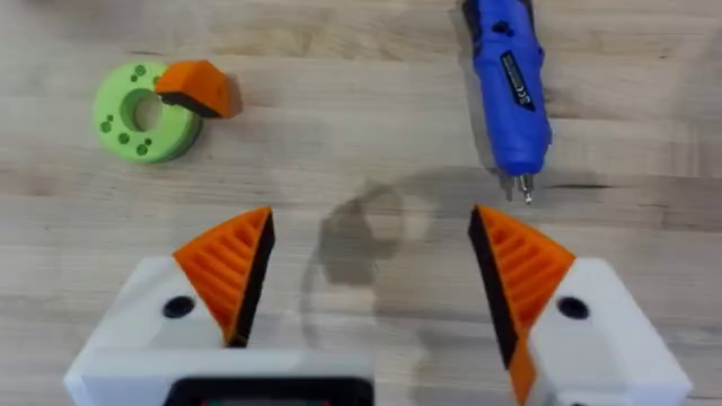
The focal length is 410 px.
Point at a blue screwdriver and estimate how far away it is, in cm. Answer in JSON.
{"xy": [500, 18], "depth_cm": 32.2}
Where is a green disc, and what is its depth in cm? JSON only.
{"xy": [156, 144], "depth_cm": 35.3}
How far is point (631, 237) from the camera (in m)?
0.350
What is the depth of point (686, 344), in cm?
34.6
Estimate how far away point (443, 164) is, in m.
0.360
